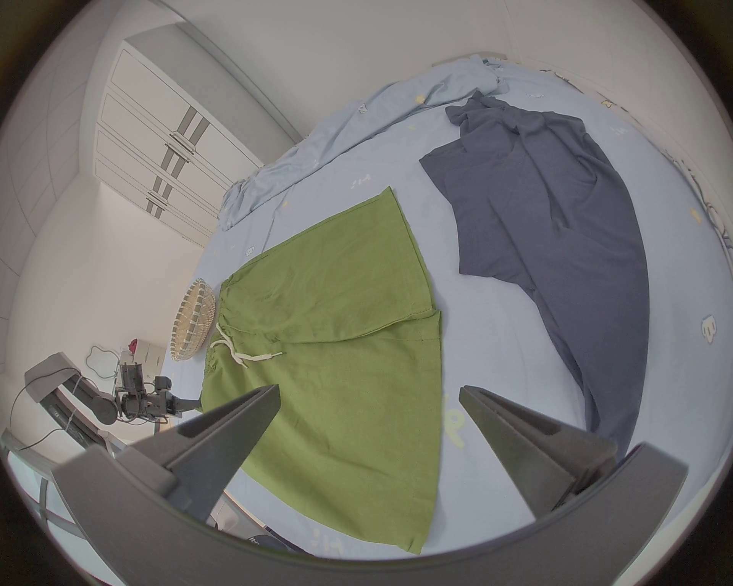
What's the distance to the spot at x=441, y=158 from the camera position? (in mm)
304 mm or so.

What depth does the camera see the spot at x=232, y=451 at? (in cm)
Estimated at 4.9 cm.

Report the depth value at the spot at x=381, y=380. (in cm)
That's 20.2 cm.

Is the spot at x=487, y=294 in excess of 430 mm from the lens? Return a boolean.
False

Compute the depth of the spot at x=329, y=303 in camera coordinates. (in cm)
That's 27.7 cm.

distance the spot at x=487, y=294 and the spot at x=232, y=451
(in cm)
I get 23.0 cm.

